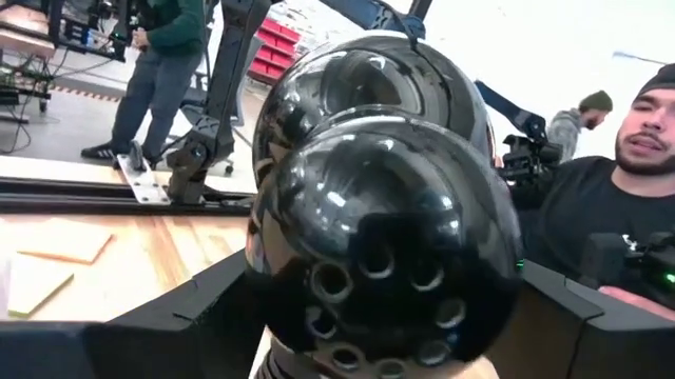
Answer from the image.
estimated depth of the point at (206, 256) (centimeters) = 53.5
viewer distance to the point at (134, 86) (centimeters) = 209.8
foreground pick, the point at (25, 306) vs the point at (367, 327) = point at (367, 327)
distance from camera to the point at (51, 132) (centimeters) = 227.8
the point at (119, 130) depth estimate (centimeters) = 216.7
